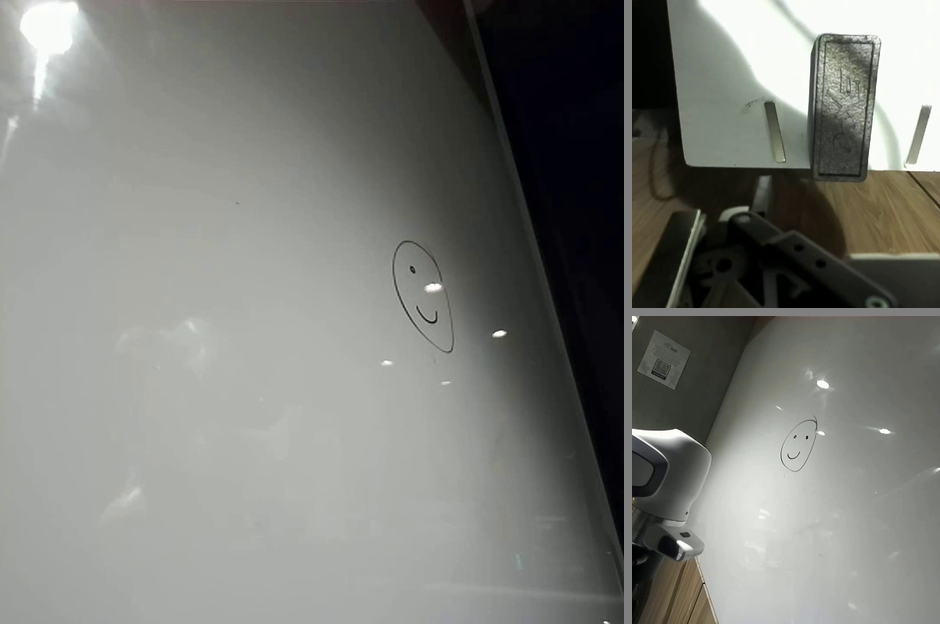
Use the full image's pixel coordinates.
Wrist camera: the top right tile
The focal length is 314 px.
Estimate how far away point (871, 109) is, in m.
0.27
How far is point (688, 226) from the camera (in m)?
0.10
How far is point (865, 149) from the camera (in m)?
0.28
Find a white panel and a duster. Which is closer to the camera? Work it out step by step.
White panel: pixel (722, 128), depth: about 30.7 cm
Duster: pixel (845, 106), depth: about 27.3 cm
Depths: 27.3 < 30.7
Closer: duster
